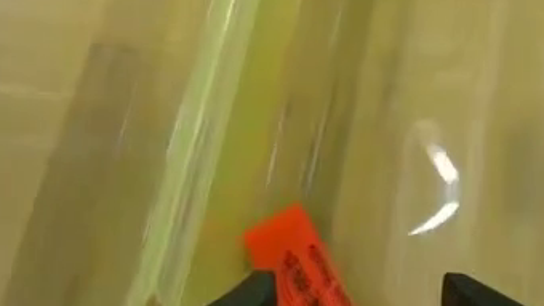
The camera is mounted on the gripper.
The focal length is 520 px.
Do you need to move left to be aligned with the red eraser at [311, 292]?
yes

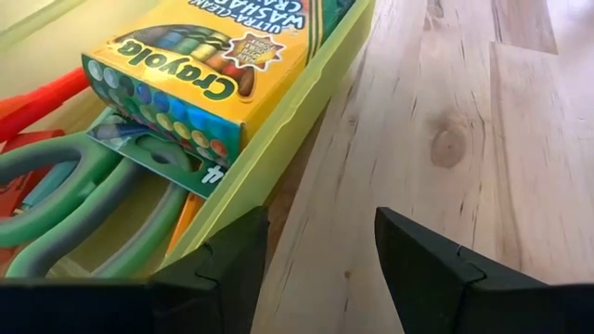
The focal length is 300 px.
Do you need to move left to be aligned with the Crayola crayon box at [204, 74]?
yes

